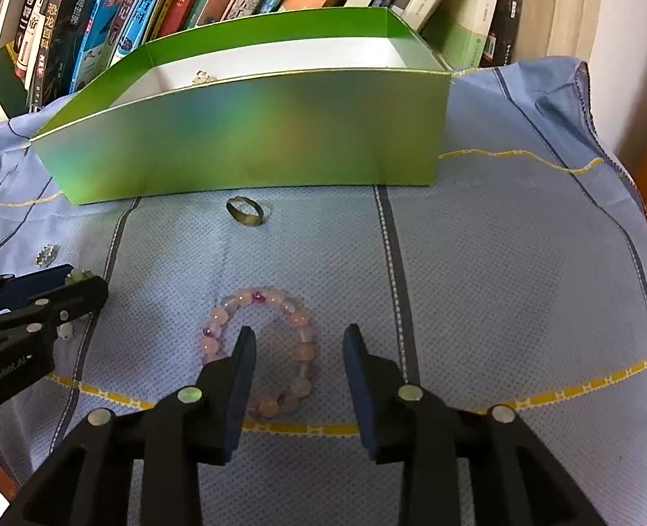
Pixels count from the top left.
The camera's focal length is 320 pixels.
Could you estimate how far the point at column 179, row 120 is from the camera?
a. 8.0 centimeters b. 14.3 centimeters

b

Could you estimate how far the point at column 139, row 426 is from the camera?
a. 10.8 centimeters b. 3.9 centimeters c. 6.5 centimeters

c

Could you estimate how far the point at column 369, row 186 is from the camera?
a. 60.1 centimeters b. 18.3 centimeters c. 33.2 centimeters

b

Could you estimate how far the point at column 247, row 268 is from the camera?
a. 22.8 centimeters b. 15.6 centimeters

b

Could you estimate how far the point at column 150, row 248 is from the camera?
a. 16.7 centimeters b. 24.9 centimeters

a

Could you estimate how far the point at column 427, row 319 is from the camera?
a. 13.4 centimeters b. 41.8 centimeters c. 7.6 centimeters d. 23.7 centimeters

a

